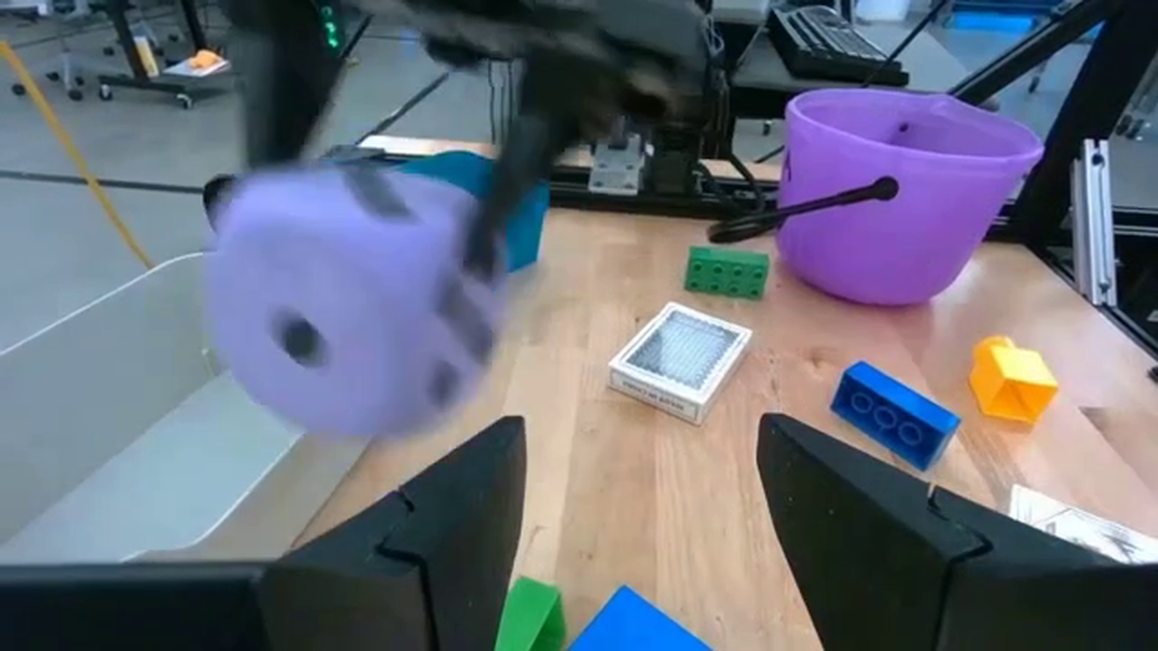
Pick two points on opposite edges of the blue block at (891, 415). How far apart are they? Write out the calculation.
Real span ≈ 3.7 cm
Edges: (876, 441), (908, 388)
Span in pixels = √((908 - 876)² + (441 - 388)²) = 62 px
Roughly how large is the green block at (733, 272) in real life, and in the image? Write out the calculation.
Real span ≈ 6.1 cm
Edges: (688, 267), (765, 277)
Span in pixels = √((765 - 688)² + (277 - 267)²) = 78 px
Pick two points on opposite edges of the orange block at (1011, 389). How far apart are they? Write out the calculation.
Real span ≈ 4.5 cm
Edges: (1007, 416), (1019, 349)
Span in pixels = √((1019 - 1007)² + (416 - 349)²) = 68 px
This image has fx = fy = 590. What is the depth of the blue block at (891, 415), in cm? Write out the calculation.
Depth = focal length · real span / span in pixels = 590 · 3.7 / 62 = 35.2 cm
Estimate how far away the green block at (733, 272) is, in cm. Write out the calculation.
Depth = focal length · real span / span in pixels = 590 · 6.1 / 78 = 46.1 cm
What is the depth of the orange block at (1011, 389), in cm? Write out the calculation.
Depth = focal length · real span / span in pixels = 590 · 4.5 / 68 = 39.0 cm
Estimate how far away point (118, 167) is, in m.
2.827
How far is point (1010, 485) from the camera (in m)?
0.327
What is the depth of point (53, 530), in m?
0.277
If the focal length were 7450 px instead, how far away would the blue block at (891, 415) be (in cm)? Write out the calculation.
Depth = focal length · real span / span in pixels = 7450 · 3.7 / 62 = 444.6 cm
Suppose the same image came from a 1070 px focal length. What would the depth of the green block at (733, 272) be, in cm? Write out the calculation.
Depth = focal length · real span / span in pixels = 1070 · 6.1 / 78 = 83.7 cm
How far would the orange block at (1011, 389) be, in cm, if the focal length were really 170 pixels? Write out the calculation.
Depth = focal length · real span / span in pixels = 170 · 4.5 / 68 = 11.2 cm
